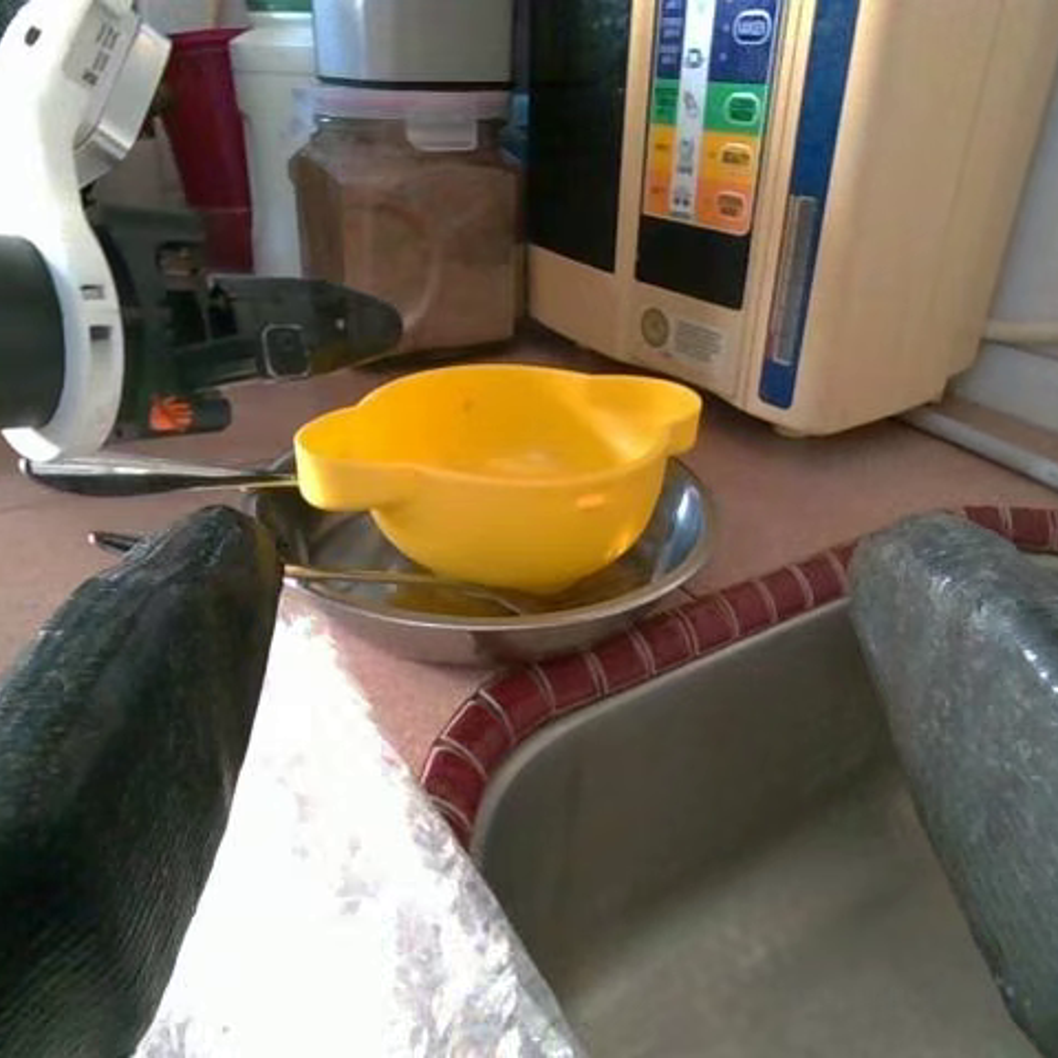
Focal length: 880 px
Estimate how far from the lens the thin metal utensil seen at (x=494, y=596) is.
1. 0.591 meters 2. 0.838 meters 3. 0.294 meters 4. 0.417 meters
3. 0.294 meters
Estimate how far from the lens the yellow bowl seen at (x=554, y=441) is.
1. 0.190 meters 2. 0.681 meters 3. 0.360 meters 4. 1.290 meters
3. 0.360 meters
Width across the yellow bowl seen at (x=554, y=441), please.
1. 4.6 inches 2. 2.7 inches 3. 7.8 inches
1. 4.6 inches
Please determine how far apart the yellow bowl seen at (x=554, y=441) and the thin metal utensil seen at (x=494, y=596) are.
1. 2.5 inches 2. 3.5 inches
2. 3.5 inches
